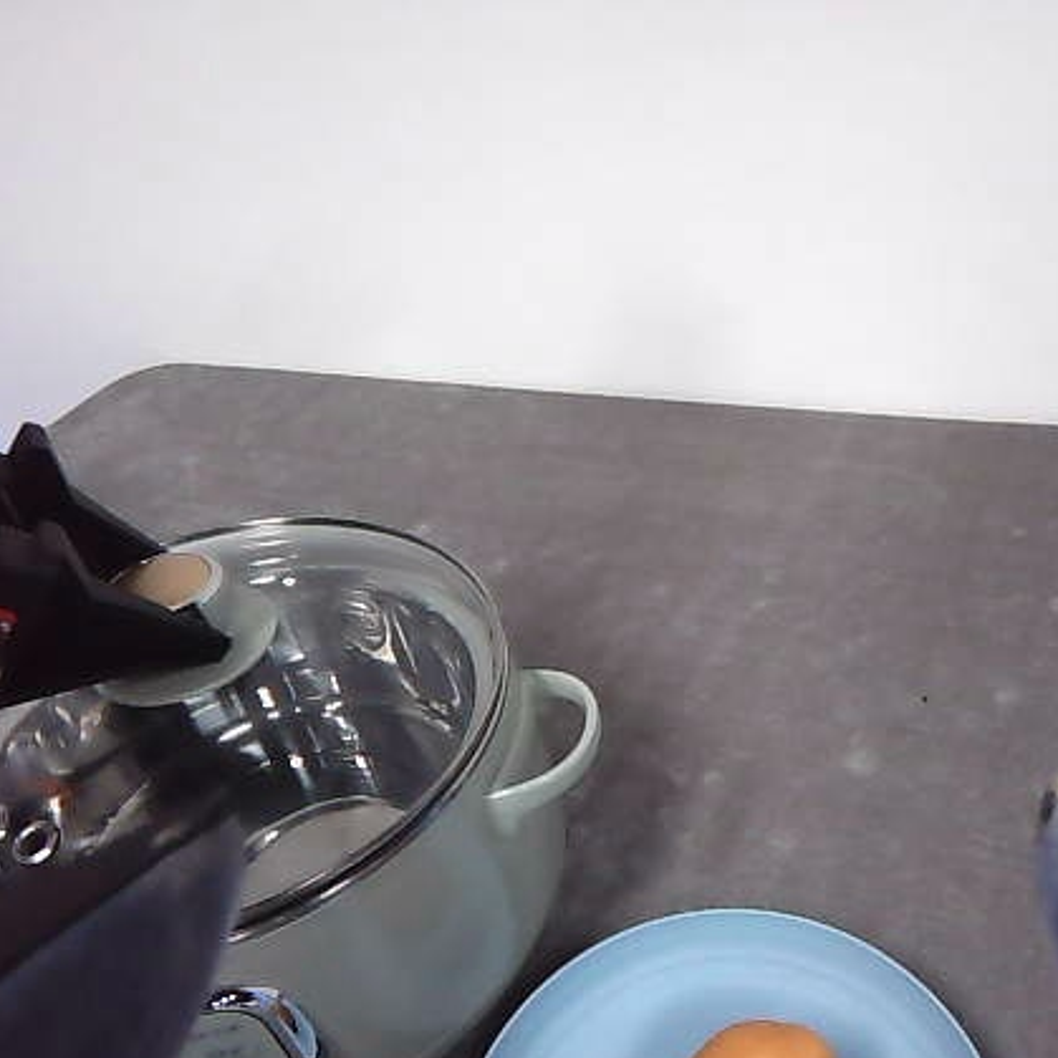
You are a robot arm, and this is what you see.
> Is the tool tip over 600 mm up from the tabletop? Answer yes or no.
No.
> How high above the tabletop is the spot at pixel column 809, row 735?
It's 0 mm up.
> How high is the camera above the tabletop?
The camera is at 433 mm.
